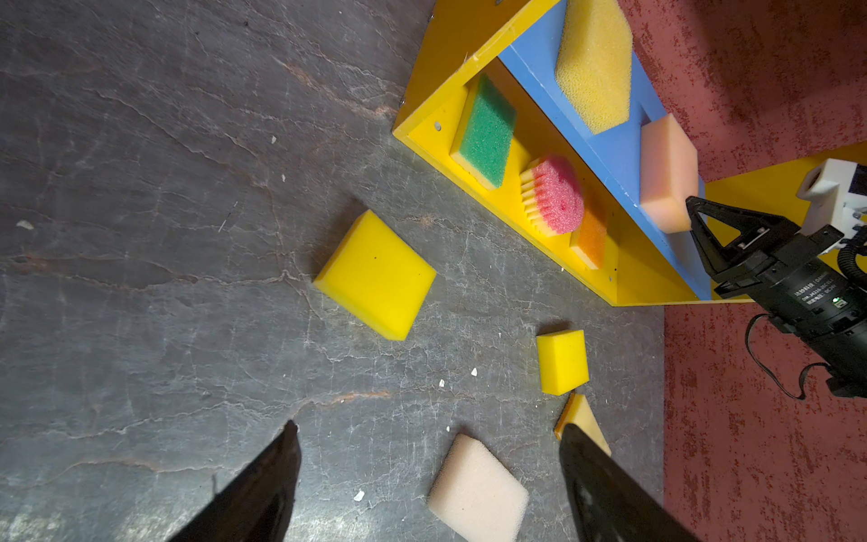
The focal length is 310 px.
<question>If the robot clears objects from right to left in the image, which does it pick first, the pink round sponge near <552, 198> or the yellow sponge near <375, 275>?</question>
<answer>the pink round sponge</answer>
<question>In a coordinate system for this image where y increases upward, would the green-topped sponge near <483, 138> get a higher y value than the yellow sponge near <375, 275>?</question>
<answer>yes</answer>
<question>If the arm adds an item to the right end of the row formed by the pink round sponge near <552, 198> and the yellow sponge near <375, 275>, which one does it go next to, the pink round sponge near <552, 198> or the yellow sponge near <375, 275>?</question>
<answer>the pink round sponge</answer>
<question>If both were the same real size, which would look bigger in the photo: the pink round sponge near <552, 198> or the yellow sponge near <375, 275>?</question>
<answer>the yellow sponge</answer>
